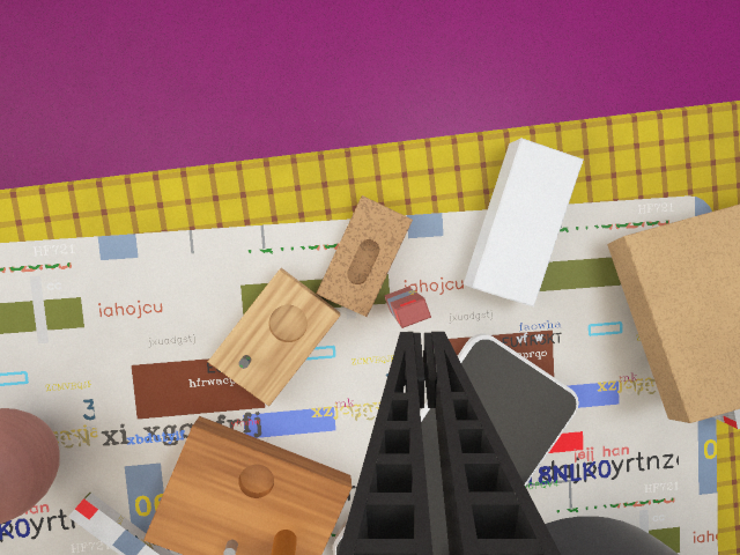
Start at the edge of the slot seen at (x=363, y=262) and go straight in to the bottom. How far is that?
0.6 centimeters
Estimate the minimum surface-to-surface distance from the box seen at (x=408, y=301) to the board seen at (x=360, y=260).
0.4 centimeters
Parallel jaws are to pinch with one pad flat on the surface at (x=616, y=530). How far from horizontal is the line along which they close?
6 deg
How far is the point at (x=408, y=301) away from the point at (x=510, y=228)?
7.3 centimeters
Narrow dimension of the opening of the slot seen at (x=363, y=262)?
1.2 centimeters
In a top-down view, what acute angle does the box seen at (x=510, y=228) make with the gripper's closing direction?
71 deg
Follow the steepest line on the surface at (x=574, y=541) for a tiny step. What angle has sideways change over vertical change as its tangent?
4 deg
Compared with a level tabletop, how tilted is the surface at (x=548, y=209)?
0 deg
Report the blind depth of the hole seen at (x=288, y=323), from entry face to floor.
0.5 centimeters
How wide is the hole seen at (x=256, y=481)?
1.9 centimeters
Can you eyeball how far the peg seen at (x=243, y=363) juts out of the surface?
0.9 centimeters
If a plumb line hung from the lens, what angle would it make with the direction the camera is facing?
6 deg
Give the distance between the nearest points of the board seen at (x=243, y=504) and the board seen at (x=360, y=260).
9.1 centimeters
